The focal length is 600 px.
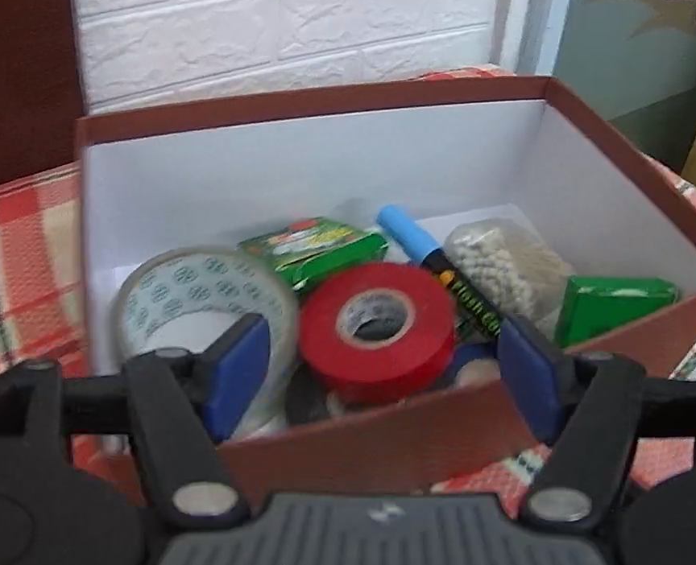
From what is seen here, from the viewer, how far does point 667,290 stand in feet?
0.870

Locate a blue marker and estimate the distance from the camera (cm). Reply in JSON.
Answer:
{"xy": [430, 257], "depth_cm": 30.4}

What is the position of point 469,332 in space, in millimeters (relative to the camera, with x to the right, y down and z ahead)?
(58, 25, 286)

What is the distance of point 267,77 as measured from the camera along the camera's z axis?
0.499 meters

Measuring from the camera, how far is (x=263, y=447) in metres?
0.164

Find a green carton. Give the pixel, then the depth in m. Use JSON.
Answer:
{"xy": [615, 306], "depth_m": 0.267}

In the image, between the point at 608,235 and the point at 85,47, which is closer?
the point at 608,235

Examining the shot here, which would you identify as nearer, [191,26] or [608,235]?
[608,235]

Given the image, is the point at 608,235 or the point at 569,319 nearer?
the point at 569,319

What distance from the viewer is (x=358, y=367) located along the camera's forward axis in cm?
24.9

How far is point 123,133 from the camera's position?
264 mm

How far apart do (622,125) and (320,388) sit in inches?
34.22

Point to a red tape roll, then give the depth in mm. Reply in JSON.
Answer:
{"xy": [378, 334], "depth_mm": 276}

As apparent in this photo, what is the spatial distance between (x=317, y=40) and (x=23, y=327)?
1.170 ft

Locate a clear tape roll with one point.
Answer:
[205,302]

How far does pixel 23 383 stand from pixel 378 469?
0.147 metres

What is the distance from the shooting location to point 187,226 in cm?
31.6

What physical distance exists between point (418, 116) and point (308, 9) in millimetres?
226

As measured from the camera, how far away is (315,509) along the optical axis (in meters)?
0.064

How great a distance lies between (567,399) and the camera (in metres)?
0.099

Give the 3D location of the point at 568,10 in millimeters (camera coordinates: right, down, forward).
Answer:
(273, -331, 652)
